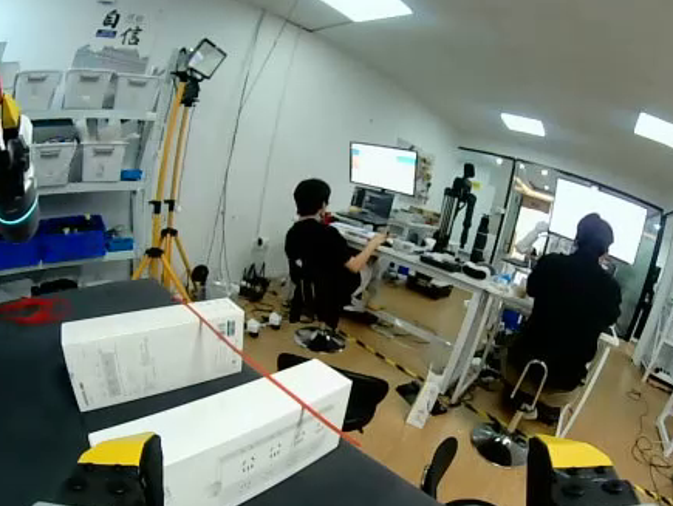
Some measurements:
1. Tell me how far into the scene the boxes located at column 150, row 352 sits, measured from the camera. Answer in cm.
37.5 cm
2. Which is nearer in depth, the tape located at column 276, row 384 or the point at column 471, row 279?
the tape located at column 276, row 384
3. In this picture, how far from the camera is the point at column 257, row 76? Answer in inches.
100.5 in
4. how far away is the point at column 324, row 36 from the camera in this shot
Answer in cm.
283.1 cm
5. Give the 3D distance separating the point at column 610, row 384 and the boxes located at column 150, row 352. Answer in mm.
3601 mm
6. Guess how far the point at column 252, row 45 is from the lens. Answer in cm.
239.9 cm
